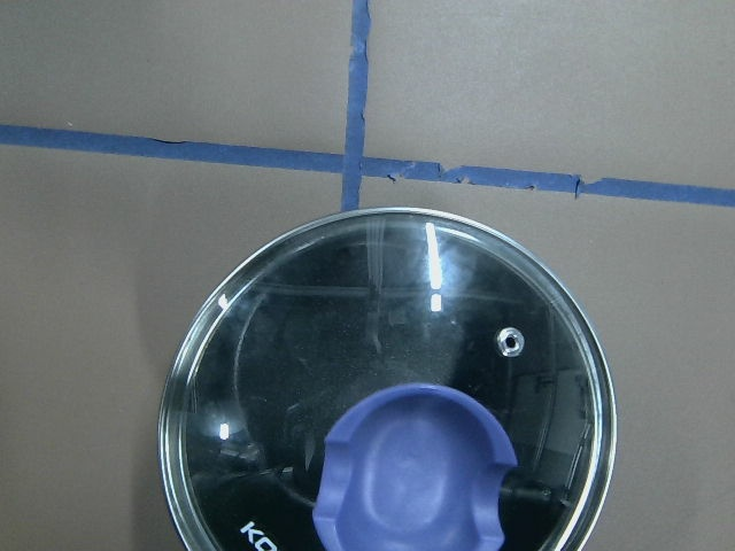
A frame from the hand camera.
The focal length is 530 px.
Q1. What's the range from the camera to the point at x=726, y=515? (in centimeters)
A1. It's about 31.5 cm away.

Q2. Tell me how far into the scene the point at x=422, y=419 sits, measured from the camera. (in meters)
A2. Estimated at 0.164 m.

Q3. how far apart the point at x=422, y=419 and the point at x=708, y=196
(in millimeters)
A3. Somewhere around 243 mm.

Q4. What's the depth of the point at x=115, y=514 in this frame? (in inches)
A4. The point at x=115, y=514 sits about 11.2 in away.

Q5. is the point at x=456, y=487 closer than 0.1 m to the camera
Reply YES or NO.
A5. NO.

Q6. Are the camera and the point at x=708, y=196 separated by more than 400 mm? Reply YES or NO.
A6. NO.

